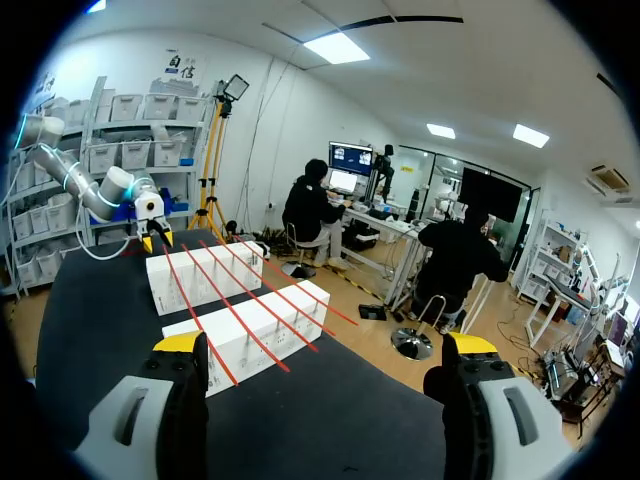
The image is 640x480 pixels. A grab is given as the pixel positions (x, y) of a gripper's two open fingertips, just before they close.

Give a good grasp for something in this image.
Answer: [[144, 282], [182, 279]]

